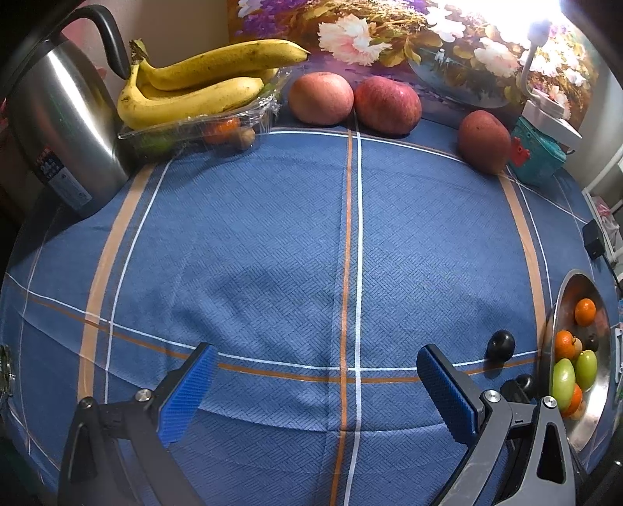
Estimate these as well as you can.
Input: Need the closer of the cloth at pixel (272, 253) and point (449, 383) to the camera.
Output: That would be point (449, 383).
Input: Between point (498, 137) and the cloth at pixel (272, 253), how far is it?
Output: Looks like 27.9 centimetres.
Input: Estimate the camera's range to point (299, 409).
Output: Close to 13.6 centimetres.
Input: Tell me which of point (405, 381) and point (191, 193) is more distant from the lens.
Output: Point (191, 193) lies farther out.
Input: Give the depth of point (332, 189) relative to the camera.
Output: Depth: 19.9 centimetres.
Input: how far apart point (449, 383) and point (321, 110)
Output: Close to 25.8 centimetres.
